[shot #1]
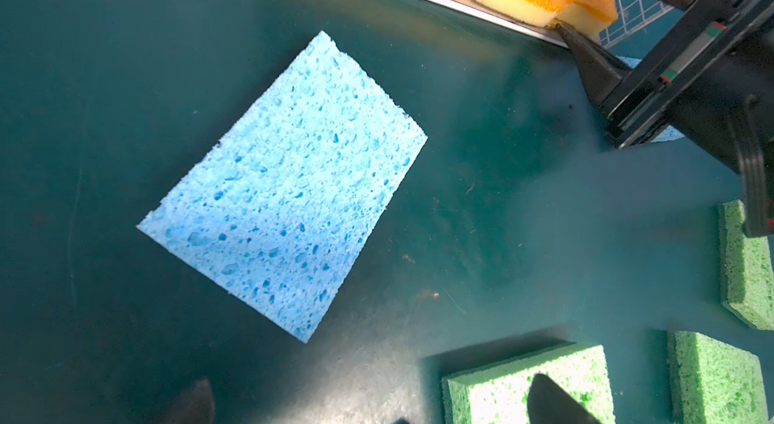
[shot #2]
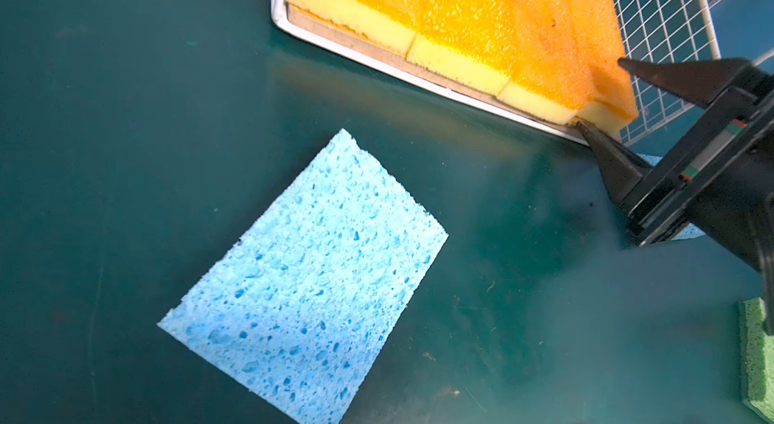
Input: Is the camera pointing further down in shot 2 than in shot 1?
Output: No
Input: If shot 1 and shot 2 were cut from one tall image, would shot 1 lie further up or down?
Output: Down
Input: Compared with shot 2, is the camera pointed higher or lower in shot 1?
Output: Lower
